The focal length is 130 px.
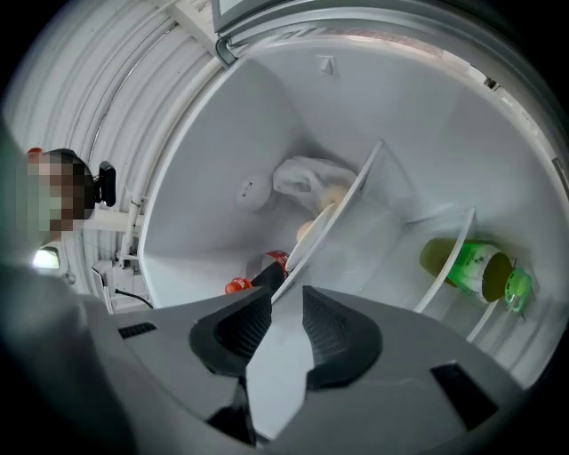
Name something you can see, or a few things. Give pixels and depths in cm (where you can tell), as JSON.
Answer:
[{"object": "top shelf", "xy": [356, 200], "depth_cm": 44.0}, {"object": "crumpled white bag", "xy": [306, 177], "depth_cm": 31.5}, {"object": "egg", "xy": [303, 231]}]

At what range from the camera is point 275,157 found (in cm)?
31.3

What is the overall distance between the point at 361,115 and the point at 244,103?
0.628ft

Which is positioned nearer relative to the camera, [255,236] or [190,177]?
[190,177]

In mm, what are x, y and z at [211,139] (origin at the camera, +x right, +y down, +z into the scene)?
(-122, -144, 184)

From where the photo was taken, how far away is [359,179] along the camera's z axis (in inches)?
7.63

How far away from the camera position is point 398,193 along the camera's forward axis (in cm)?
26.5

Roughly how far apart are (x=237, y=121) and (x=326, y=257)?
18.41 inches

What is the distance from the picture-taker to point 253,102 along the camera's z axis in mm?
187

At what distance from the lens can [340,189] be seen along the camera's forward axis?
29.8 centimetres

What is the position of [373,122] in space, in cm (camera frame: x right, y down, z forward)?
(13.3, -15.4, 14.9)

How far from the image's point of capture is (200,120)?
0.503 ft

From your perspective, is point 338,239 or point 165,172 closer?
point 165,172

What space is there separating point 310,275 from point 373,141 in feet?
1.478

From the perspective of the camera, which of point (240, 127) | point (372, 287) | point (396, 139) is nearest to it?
point (396, 139)

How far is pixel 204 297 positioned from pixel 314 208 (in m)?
0.330

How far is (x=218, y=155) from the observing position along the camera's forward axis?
0.691 feet

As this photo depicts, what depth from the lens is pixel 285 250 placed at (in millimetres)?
518
